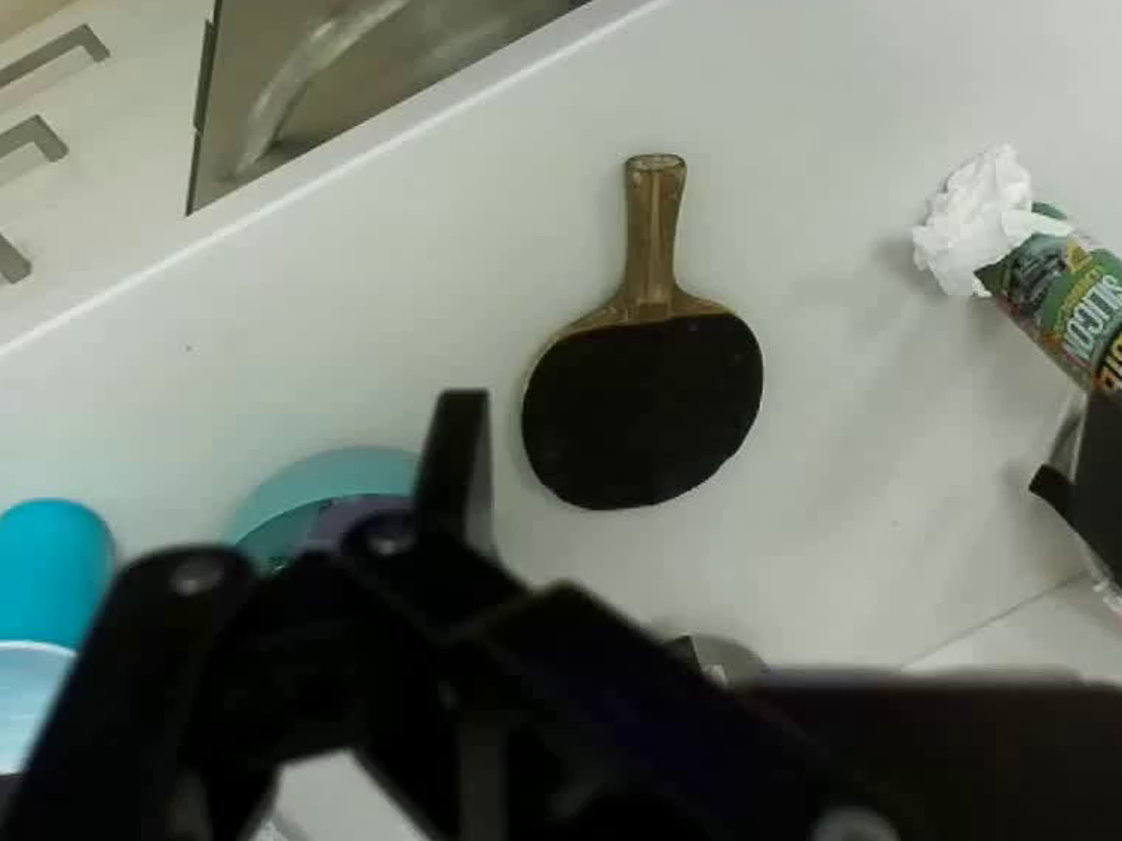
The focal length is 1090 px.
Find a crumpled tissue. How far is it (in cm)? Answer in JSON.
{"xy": [975, 218], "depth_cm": 57.6}
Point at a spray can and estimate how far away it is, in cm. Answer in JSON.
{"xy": [1104, 313], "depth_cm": 53.8}
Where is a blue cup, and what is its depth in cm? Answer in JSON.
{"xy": [36, 576], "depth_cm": 51.7}
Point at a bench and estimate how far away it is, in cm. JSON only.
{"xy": [361, 276], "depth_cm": 53.9}
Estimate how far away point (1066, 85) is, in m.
0.572
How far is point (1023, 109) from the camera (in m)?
0.574
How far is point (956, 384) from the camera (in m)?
0.683
